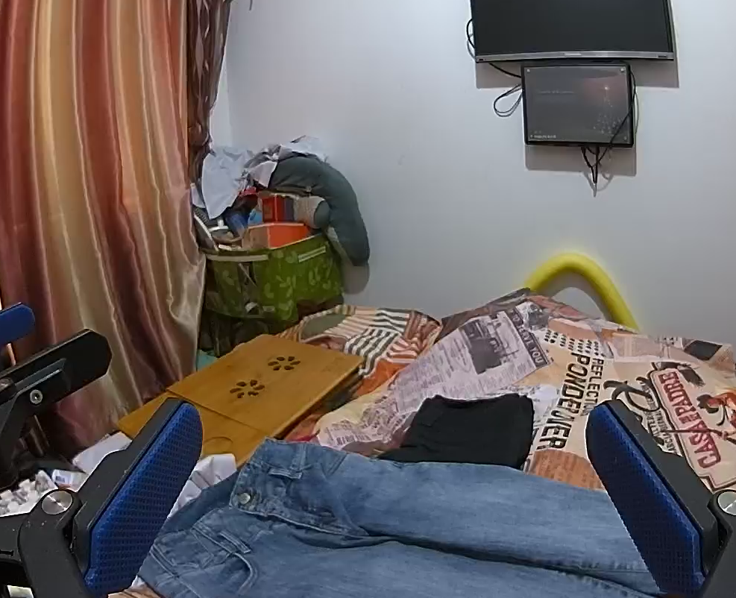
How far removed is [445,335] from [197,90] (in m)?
1.750

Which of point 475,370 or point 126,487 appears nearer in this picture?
point 126,487

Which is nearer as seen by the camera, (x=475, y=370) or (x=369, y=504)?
(x=369, y=504)

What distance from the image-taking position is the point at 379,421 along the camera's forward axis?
2.699 ft

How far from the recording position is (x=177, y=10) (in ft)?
5.722

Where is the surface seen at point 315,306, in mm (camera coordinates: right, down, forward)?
(-222, 31, 1956)

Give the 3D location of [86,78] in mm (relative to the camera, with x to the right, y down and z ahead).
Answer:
(-1149, -865, 1450)

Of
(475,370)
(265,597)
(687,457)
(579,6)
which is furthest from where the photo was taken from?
(579,6)

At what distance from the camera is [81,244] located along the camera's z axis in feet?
4.865

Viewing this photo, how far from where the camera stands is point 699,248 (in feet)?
4.330

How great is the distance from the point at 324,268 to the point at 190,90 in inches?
43.41

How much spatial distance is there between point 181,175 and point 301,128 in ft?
1.953

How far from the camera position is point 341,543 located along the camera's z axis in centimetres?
46.8

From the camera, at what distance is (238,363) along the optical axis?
1.101m

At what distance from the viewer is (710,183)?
48.33 inches

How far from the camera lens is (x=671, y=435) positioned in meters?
0.582

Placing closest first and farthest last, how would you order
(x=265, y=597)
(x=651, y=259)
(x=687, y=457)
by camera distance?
(x=265, y=597), (x=687, y=457), (x=651, y=259)

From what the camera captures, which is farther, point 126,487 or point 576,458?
point 576,458

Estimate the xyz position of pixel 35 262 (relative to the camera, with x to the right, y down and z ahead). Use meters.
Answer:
(-1.187, -0.112, 1.326)

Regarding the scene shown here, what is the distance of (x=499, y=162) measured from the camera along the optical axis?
5.325 feet

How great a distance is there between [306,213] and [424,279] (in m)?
0.571

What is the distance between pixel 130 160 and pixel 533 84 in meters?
1.583

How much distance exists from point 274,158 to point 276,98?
1.337 feet
